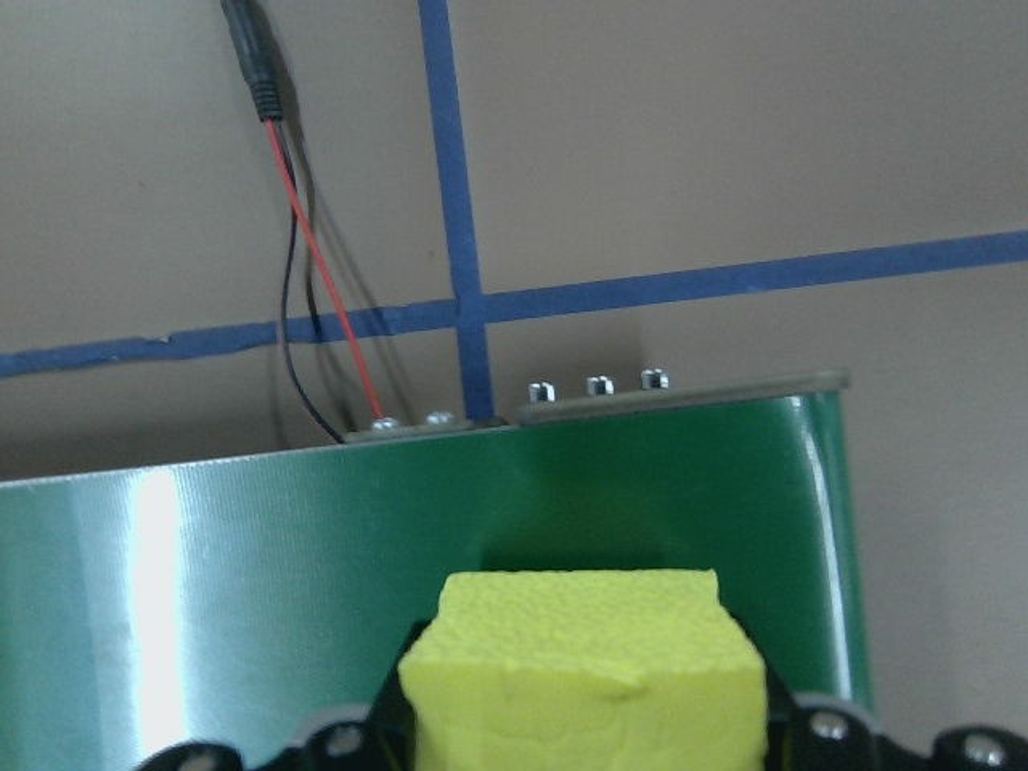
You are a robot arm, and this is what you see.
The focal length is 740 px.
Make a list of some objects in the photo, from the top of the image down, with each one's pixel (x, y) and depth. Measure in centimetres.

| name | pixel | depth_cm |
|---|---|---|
| black power connector cable | [256, 60] | 25.4 |
| green panel | [238, 601] | 18.7 |

